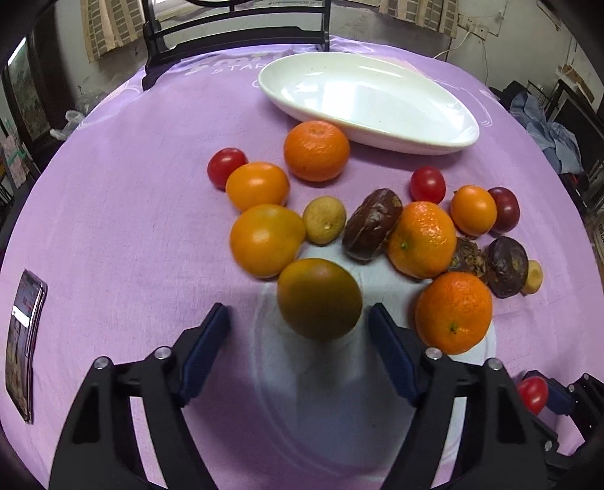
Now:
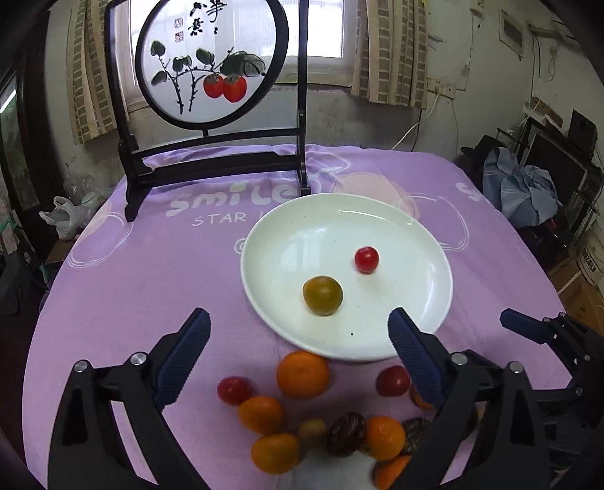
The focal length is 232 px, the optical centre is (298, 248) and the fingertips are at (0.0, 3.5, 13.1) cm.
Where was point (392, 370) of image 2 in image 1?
[423, 169]
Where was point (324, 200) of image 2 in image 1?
[346, 57]
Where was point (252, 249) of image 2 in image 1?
[272, 71]
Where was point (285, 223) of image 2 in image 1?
[306, 66]
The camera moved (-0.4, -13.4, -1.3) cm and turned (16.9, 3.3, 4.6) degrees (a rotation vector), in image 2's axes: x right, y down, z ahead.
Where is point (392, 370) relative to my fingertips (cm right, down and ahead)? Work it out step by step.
Same point in image 1: (423, 169)
Lens distortion: too large to triangulate
Depth by eye ≈ 17.9 cm
Right of the camera ≈ 8.7 cm
Down from the camera ≈ 11.2 cm
Offset = (right, down, depth) - fingertips = (8.7, 11.2, 17.9) - (0.0, 3.5, 13.1) = (8.7, 7.7, 4.8) cm
Is that point where the fingertips would close? no
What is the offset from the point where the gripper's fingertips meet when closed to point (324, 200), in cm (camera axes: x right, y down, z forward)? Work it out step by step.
Same point in image 1: (346, 57)
Lens distortion: too large to triangulate
Depth by eye ≈ 34.8 cm
Right of the camera ≈ 4.0 cm
Down from the camera ≈ -7.4 cm
Offset = (right, down, depth) - fingertips = (4.0, -7.4, 34.8) - (0.0, 3.5, 13.1) = (4.0, -10.9, 21.7) cm
Is that point where the fingertips would close? no
